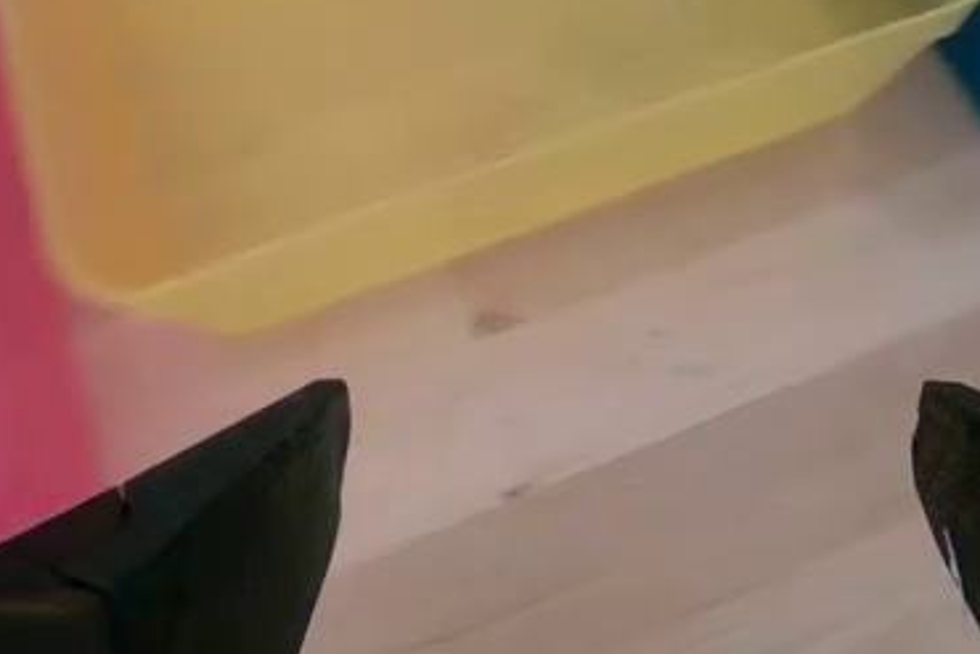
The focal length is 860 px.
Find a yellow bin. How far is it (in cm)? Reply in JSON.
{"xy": [483, 11], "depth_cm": 29.8}
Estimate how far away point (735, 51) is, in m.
0.295
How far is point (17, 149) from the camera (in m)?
0.276
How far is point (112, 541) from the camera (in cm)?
6.5
